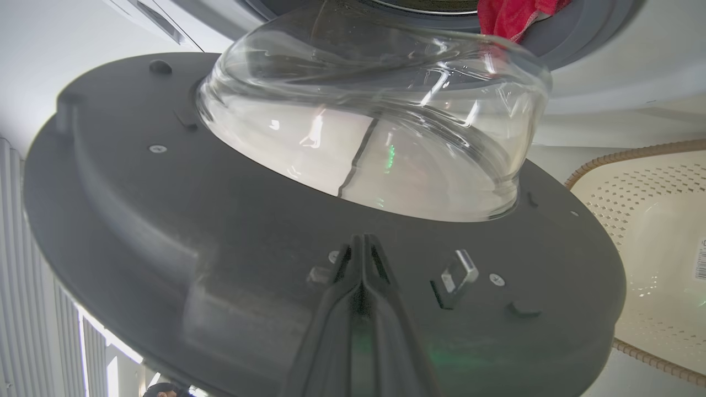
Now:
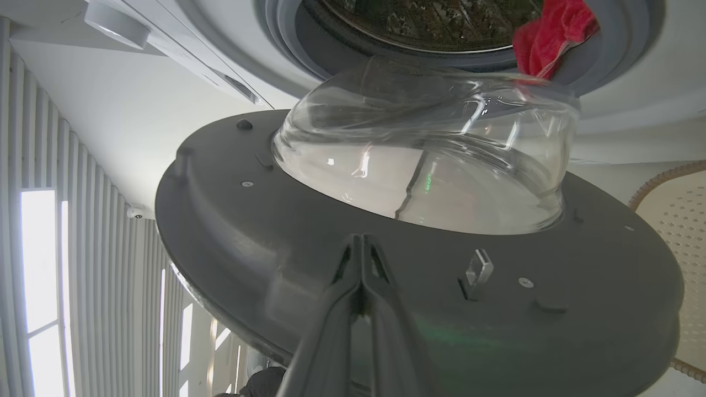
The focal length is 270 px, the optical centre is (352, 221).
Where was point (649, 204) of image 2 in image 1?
[580, 186]
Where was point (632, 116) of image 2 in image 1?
[586, 101]
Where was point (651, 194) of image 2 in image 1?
[581, 176]
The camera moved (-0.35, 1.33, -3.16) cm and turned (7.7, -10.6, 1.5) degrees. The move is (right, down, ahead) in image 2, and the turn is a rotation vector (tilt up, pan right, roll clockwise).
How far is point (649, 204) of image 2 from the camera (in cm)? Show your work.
Match in image 1: (580, 186)
Lens distortion: too large to triangulate
Estimated depth ≈ 53.5 cm
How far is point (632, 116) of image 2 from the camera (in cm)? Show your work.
Match in image 1: (586, 101)
Lens distortion: too large to triangulate
Estimated depth ≈ 29.2 cm
